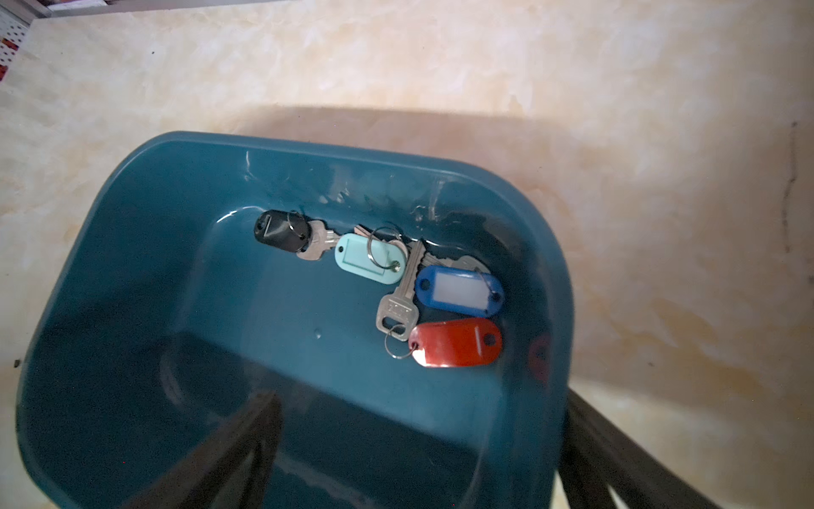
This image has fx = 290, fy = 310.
From the camera's view, is the claim 'the red tag at (x=459, y=343) is not right of the pale-tagged key at (x=323, y=241)' mistaken?
yes
If you trim the photo inward from its left edge, which gets cut off first, the red tag at (x=459, y=343) or the pale-tagged key at (x=323, y=241)?
the pale-tagged key
Cropping slivers off the image's upper edge, which object is lost sooner, the pale-tagged key at (x=323, y=241) or the red tag at (x=459, y=343)?
the pale-tagged key
Should the operator aim the camera further right or left to push the black-tagged key at (x=281, y=228) out of the frame sooner?
right
If this photo were flipped upside down, would the red tag at (x=459, y=343) appear above the black-tagged key at (x=281, y=228)?
yes
